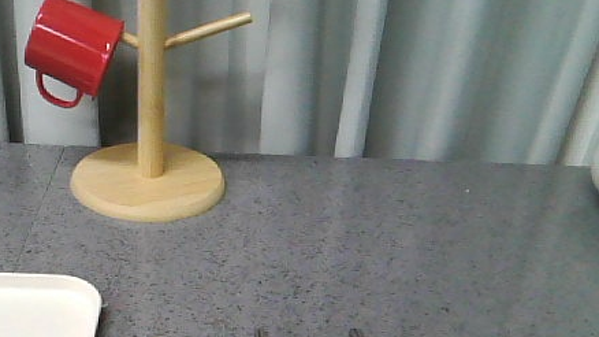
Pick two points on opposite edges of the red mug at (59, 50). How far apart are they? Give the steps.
Real size ≈ 6.8 cm
Endpoints: (29, 38), (106, 70)
Size in the image = √((106 - 29)² + (70 - 38)²) = 83 px
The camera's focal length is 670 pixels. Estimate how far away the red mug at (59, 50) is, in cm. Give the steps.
Depth = focal length × real size / size in the image = 670 × 6.8 / 83 = 54.9 cm
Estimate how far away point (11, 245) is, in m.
0.557
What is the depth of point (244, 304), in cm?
50.5
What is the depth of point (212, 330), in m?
0.477
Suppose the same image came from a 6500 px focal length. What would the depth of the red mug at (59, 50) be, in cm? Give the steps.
Depth = focal length × real size / size in the image = 6500 × 6.8 / 83 = 532.5 cm
